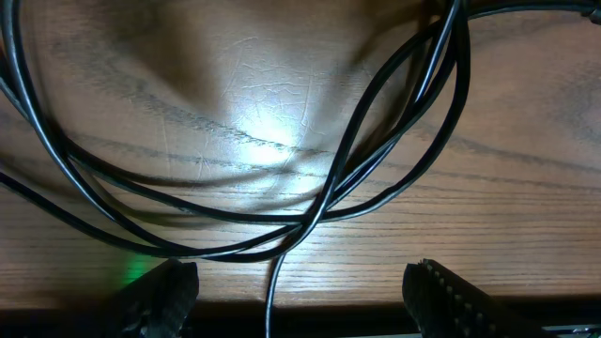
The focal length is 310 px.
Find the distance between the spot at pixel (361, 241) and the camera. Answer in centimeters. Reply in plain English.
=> Looks like 18.3 cm.
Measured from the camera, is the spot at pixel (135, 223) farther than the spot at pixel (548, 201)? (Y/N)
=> N
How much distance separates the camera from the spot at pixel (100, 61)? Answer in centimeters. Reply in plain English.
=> I'd say 11.3 cm.
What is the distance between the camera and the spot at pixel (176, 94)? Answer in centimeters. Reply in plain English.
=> Estimated at 12.3 cm.
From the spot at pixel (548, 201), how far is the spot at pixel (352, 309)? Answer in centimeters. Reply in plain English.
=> I get 14.4 cm.
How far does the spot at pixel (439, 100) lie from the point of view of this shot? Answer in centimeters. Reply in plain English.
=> Looks like 13.6 cm.
